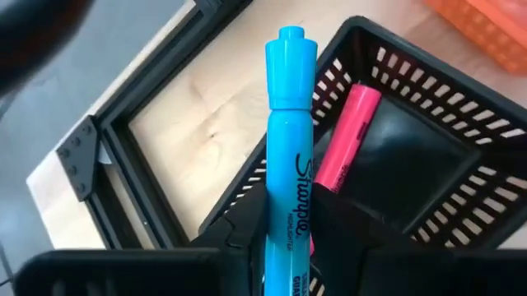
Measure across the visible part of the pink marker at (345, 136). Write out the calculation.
Real size ~ 1.8 cm
Opposite edges: (333, 132), (361, 143)
Apparent size = sqrt((361 - 333)**2 + (143 - 132)**2) = 30 px
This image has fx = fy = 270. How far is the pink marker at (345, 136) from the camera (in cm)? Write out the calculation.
Depth = focal length * real size / apparent size = 270 * 1.8 / 30 = 16.2 cm
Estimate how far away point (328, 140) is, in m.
0.189
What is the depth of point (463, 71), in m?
0.159
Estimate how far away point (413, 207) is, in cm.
17.0
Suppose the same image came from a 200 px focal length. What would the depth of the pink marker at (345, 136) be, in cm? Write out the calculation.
Depth = focal length * real size / apparent size = 200 * 1.8 / 30 = 12.0 cm
